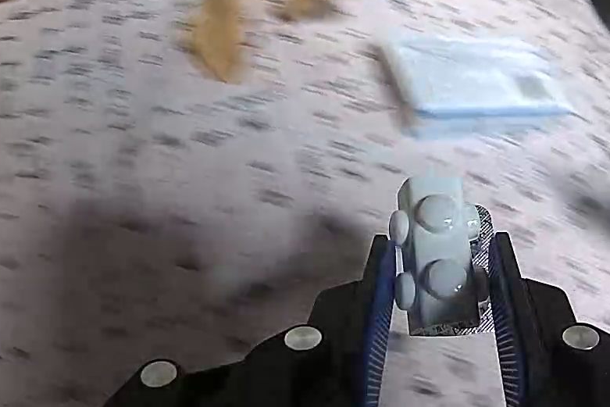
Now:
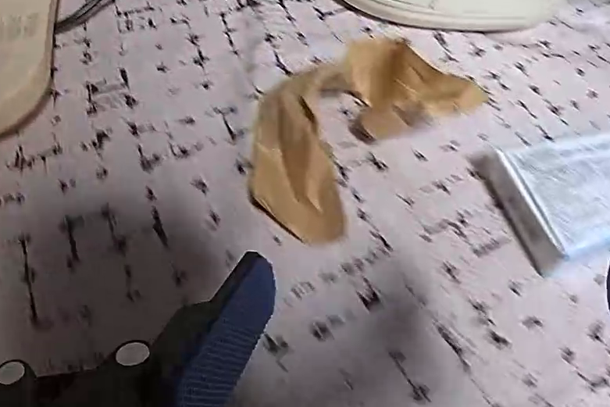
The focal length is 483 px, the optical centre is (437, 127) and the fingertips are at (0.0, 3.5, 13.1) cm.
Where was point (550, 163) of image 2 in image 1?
[432, 47]
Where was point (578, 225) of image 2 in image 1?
[445, 93]
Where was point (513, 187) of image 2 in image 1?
[394, 59]
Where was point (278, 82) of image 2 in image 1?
out of view
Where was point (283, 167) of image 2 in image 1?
[215, 27]
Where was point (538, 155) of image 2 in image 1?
[424, 40]
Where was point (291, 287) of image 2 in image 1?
[198, 107]
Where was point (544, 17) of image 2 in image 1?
out of view
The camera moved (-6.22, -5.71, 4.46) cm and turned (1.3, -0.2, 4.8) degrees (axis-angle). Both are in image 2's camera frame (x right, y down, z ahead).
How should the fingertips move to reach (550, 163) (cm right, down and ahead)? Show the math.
Match in image 1: (432, 47)
Lens distortion: small
With the camera's turn undone = (432, 47) rotated by (-1.3, 0.2, -4.8) degrees = (428, 59)
Parallax in x = 428 - 550 = -122 px
Pixels from centre = 428 - 437 = -9 px
Depth = (focal length * move right - pixels from centre * move ahead) / parallax = (483 * (-6.22) - (-9) * 4.46) / (-122) = (-3004.26 - (-40.14)) / (-122) = -2964.12 / (-122) = 24.3 cm
Right of the camera = (x - centre x) * depth / focal length = (550 - 437) * 24.3 / 483 = 5.7 cm
Down from the camera = (y - centre y) * depth / focal length = (163 - 127) * 24.3 / 483 = 1.8 cm
Offset = (right, down, depth) - fingertips = (5.7, 1.8, 24.3) - (0.0, 3.5, 13.1) = (5.7, -1.7, 11.2) cm
Between the fingers? no
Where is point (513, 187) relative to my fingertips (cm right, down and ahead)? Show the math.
Match in image 1: (394, 59)
Lens distortion: small
With the camera's turn undone = (394, 59) rotated by (-1.3, 0.2, -4.8) degrees = (391, 74)
Parallax in x = 391 - 513 = -122 px
Pixels from centre = 391 - 437 = -46 px
Depth = (focal length * move right - pixels from centre * move ahead) / parallax = (483 * (-6.22) - (-46) * 4.46) / (-122) = (-3004.26 - (-205.16)) / (-122) = -2799.1 / (-122) = 22.9 cm
Right of the camera = (x - centre x) * depth / focal length = (513 - 437) * 22.9 / 483 = 3.6 cm
Down from the camera = (y - centre y) * depth / focal length = (187 - 127) * 22.9 / 483 = 2.8 cm
Offset = (right, down, depth) - fingertips = (3.6, 2.8, 22.9) - (0.0, 3.5, 13.1) = (3.6, -0.7, 9.8) cm
Between the fingers? no
